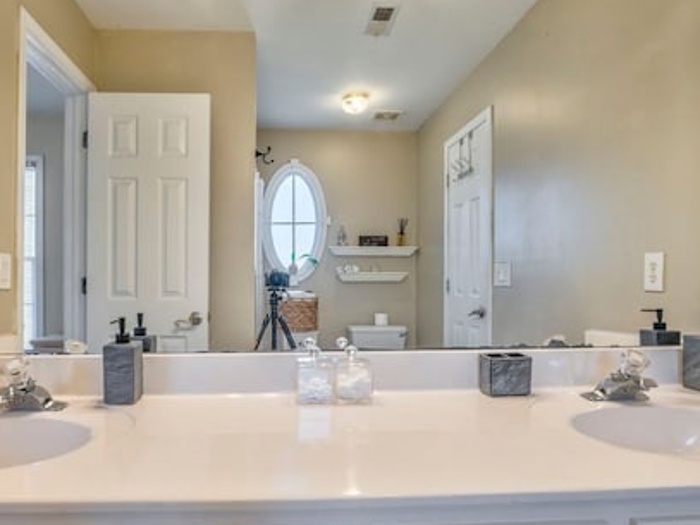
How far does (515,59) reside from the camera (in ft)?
4.58

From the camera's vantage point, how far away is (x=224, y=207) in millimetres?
1266

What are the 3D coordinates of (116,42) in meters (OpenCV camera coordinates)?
(-0.61, -0.57, 1.23)

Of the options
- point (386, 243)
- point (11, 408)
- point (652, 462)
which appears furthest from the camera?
point (386, 243)

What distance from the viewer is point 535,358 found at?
1243 millimetres

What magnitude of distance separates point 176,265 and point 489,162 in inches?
35.6

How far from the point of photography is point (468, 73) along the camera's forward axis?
1382 millimetres

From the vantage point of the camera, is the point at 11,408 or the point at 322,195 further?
the point at 322,195

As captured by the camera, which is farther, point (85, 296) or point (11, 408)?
point (85, 296)

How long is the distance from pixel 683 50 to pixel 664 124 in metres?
0.20

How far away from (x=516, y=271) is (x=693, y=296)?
0.44 metres

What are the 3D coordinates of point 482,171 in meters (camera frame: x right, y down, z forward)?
(0.36, -0.25, 1.38)

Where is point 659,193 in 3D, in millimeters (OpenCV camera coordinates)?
(807, -178, 1337)

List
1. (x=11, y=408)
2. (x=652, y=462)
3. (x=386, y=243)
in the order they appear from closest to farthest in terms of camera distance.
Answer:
(x=652, y=462) < (x=11, y=408) < (x=386, y=243)

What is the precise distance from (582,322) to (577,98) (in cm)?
62

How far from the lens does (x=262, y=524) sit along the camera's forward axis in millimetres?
607

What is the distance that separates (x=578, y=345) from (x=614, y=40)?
824 millimetres

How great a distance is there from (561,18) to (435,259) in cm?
73

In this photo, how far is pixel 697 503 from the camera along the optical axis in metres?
0.69

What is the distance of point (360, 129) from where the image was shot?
1.37 meters

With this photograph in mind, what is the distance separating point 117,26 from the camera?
1232mm

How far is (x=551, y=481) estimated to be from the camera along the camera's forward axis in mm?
673

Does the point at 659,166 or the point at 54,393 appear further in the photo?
the point at 659,166
